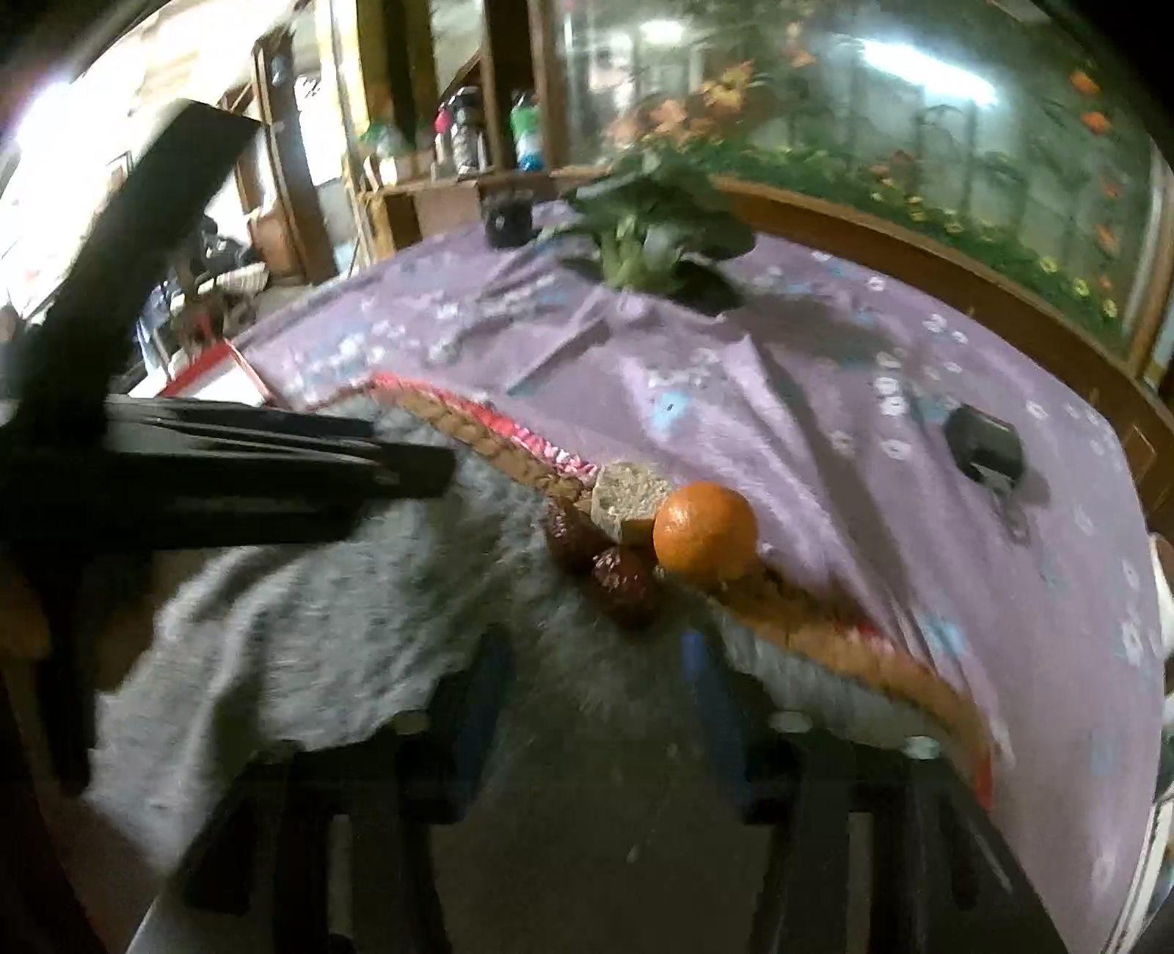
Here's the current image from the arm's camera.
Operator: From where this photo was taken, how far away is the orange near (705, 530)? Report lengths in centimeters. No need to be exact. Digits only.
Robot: 13
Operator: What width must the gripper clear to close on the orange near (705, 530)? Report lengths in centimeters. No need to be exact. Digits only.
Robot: 3
